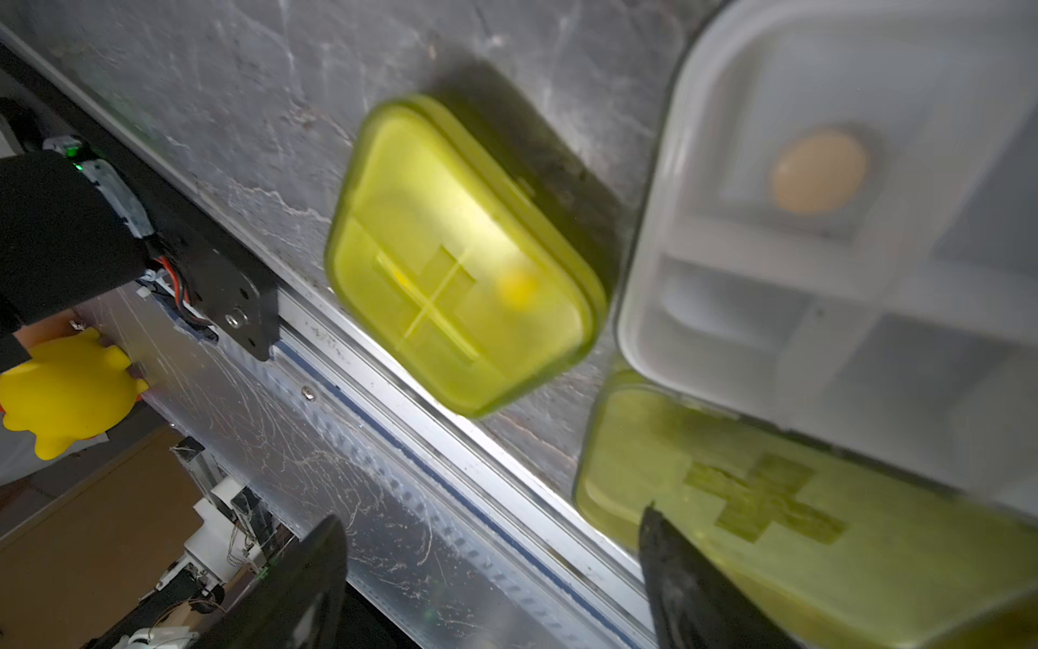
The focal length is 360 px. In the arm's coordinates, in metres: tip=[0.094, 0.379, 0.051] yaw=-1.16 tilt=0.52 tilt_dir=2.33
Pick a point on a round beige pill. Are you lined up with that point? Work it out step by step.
Round beige pill: at (819, 170)
Spot straight below the gripper: (563, 411)
Gap right in the image ≈ 0.038 m
Gap up in the image ≈ 0.080 m
Image right, in the arm's axes = (cos(yaw), sin(yaw)) = (cos(-1.16), sin(-1.16)) = (0.399, -0.917)
Image up, in the arm's axes = (-sin(yaw), cos(yaw)) = (0.917, 0.399)
Move = gap right × image right + gap up × image up = 0.038 × (0.399, -0.917) + 0.080 × (0.917, 0.399) = (0.089, -0.003) m
New position = tip + move = (0.094, 0.379) + (0.089, -0.003) = (0.183, 0.376) m
Length of the move = √(0.089² + (-0.003)²) = 0.089 m
Lined up (within 0.02 m)? 0.089 ≥ 0.02, so no
